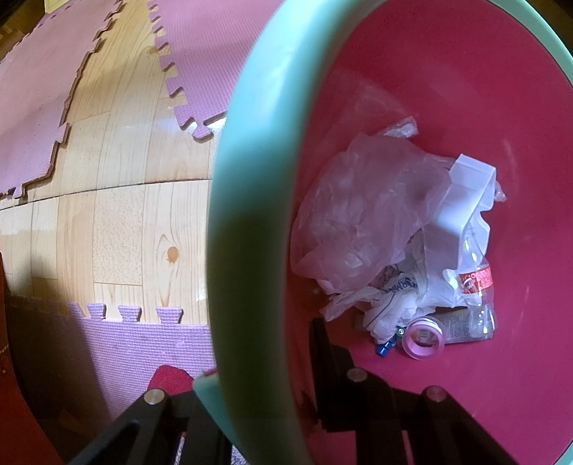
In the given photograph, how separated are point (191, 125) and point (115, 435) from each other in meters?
0.323

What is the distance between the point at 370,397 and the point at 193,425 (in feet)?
0.180

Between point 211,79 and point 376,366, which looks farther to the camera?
point 211,79

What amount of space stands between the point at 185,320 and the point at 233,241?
28.3 cm

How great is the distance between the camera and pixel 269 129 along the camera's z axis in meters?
0.043

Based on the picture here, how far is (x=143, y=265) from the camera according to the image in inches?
11.22

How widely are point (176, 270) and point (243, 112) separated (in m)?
0.279

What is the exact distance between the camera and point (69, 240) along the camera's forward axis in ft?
0.931

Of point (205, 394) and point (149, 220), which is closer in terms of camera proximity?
point (205, 394)

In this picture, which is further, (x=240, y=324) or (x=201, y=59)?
(x=201, y=59)

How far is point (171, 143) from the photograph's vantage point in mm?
293

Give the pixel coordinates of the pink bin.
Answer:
(534, 180)

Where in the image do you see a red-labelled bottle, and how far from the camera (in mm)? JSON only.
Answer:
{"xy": [477, 281], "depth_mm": 174}

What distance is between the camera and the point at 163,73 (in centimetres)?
29.8

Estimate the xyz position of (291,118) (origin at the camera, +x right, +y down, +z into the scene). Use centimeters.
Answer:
(0.1, -2.1, 4.4)

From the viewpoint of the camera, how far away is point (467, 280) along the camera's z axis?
0.177m

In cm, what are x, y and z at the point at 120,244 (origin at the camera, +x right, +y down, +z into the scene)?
(-21.3, 1.1, 28.6)

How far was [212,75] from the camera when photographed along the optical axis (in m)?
0.297

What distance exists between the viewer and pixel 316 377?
0.270 ft
